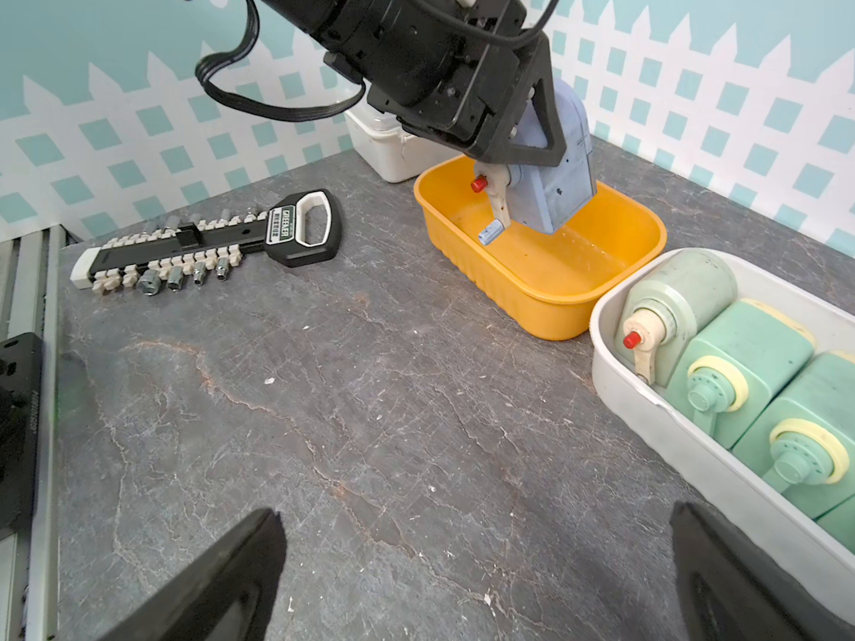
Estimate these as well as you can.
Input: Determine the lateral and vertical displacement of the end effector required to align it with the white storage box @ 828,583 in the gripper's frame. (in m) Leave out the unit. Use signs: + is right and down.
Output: +0.191, +0.130
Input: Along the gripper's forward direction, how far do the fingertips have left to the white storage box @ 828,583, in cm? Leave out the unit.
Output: 6.9
